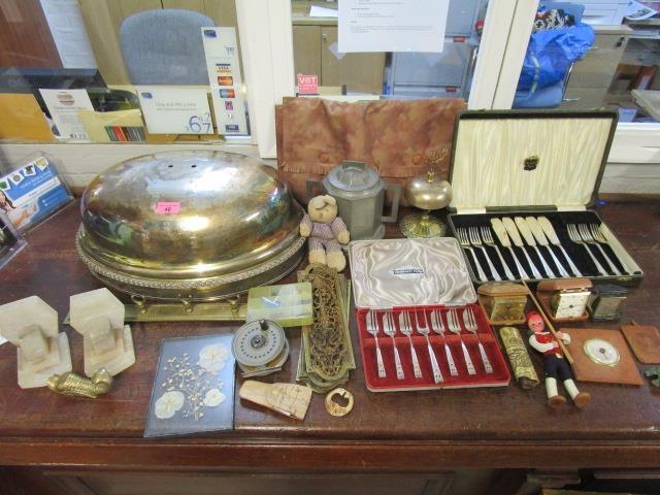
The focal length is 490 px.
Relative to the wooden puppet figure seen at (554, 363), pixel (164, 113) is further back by 31.8 cm.
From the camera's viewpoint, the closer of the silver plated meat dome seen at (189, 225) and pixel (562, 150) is the silver plated meat dome seen at (189, 225).
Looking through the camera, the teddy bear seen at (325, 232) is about 100.5 cm away.
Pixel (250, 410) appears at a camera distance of 78.2 cm.
